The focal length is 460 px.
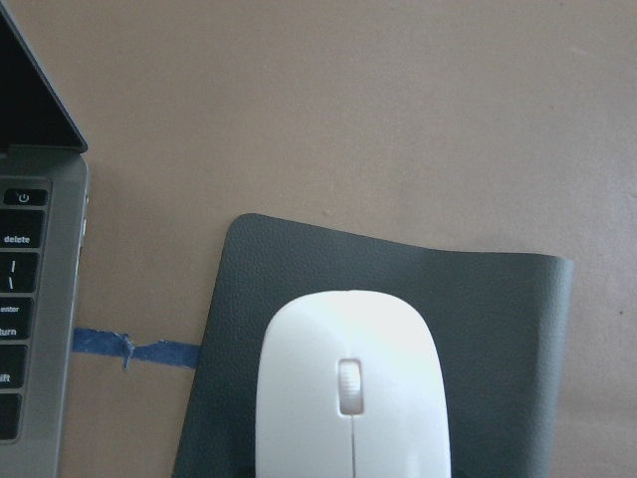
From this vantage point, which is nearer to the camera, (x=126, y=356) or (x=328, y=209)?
(x=126, y=356)

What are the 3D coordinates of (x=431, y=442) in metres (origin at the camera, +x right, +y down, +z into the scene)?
(0.034, 0.061, 0.140)

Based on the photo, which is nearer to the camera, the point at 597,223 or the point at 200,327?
the point at 200,327

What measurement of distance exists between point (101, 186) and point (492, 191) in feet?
0.64

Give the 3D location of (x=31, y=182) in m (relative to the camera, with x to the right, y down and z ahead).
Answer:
(-0.124, -0.025, 0.199)

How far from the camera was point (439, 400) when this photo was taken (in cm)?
14.5

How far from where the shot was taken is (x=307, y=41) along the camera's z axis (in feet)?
0.81

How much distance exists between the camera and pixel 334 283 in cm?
21.7

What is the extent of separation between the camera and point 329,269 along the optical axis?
0.22 m

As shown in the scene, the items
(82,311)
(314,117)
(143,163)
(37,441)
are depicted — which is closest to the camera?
(37,441)

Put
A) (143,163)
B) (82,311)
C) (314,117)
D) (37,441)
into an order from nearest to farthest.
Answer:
1. (37,441)
2. (82,311)
3. (143,163)
4. (314,117)

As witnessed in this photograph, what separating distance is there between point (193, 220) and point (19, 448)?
11.2 cm

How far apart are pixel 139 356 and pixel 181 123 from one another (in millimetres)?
110

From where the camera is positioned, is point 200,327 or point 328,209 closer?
point 200,327

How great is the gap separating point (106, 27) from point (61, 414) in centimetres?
18.3

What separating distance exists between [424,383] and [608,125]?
212 mm

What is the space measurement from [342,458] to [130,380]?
0.338ft

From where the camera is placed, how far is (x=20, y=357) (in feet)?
0.59

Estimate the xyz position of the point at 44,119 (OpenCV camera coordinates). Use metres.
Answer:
(-0.109, -0.048, 0.183)

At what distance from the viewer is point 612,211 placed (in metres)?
0.25

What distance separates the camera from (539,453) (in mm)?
197

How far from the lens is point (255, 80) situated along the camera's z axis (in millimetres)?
237

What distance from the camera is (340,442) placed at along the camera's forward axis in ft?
0.45
